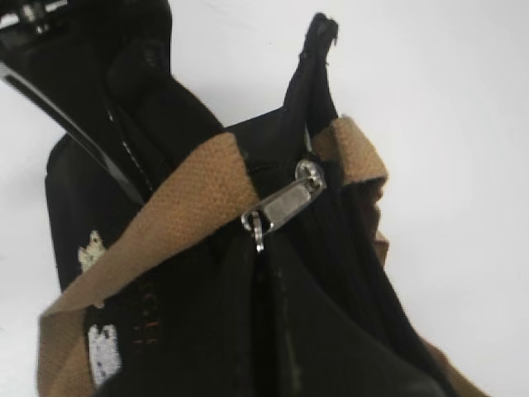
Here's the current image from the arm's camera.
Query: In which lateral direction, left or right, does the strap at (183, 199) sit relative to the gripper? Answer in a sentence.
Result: The lateral correction needed for the strap at (183, 199) is to the left.
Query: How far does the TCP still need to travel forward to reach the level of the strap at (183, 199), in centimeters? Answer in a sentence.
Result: Projected onto the approach axis, the distance from the fingertips to the strap at (183, 199) comes to 0.9 cm.
